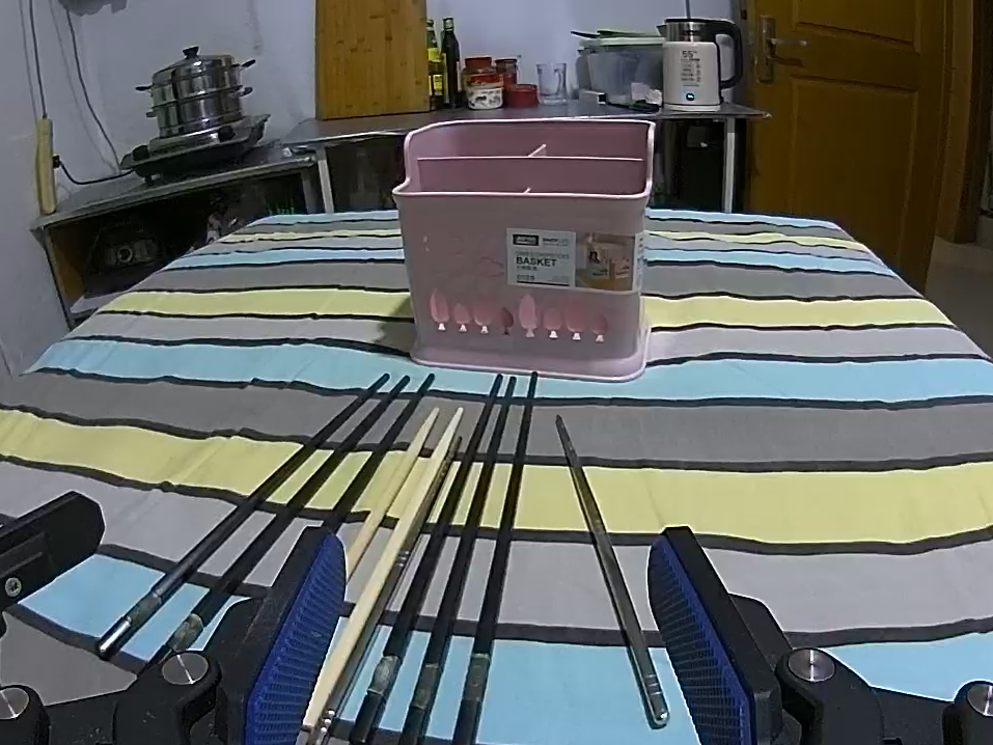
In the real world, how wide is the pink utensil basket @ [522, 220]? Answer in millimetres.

138 millimetres or so.

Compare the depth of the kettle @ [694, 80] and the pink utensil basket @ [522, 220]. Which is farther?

The kettle, by depth.

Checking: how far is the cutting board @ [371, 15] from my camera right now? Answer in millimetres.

1535 millimetres, roughly.

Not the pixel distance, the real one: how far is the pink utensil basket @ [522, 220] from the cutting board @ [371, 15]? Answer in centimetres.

154.9 centimetres

